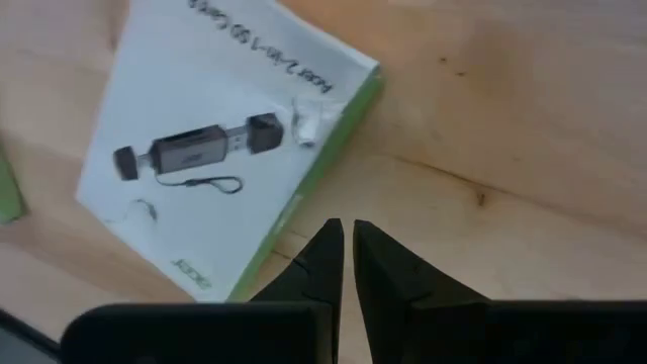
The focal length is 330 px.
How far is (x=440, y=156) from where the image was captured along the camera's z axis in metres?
0.106

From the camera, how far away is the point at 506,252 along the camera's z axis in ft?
0.353

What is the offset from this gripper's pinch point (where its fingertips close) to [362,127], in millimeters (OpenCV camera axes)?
(4, -37, 3)

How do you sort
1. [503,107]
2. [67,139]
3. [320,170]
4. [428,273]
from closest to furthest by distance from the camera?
[428,273], [503,107], [320,170], [67,139]

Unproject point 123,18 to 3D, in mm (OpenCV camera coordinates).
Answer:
(-82, -68, 135)

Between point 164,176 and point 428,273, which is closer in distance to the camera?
point 428,273

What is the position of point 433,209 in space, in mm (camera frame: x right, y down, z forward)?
(38, 9, 112)

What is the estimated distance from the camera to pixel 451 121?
10.2cm

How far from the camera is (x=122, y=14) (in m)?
0.135

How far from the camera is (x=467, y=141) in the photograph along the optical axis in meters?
0.102

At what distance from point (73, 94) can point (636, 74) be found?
0.706 ft

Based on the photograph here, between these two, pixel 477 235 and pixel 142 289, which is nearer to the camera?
pixel 477 235

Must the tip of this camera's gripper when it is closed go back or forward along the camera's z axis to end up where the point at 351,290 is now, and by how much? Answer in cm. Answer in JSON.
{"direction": "forward", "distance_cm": 2.3}

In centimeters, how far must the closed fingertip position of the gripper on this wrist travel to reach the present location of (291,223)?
3.3

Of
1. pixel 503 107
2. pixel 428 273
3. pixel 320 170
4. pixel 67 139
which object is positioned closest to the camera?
pixel 428 273

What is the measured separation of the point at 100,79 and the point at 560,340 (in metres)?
0.182

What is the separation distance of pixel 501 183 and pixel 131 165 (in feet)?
0.445

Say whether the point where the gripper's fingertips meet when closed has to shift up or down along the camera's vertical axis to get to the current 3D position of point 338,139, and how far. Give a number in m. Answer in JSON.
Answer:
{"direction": "up", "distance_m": 0.033}

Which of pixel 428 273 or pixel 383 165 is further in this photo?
pixel 383 165

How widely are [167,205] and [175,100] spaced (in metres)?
0.042

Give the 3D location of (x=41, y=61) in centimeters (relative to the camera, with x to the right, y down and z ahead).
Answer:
(-13.6, -5.9, 15.9)

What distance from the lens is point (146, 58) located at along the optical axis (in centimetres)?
11.7

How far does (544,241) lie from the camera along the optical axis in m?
0.103

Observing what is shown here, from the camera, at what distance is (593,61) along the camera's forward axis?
0.086 metres

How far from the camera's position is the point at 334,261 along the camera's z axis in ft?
0.245

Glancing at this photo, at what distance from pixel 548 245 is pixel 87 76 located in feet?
0.653

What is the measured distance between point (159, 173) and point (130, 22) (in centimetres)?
5.4
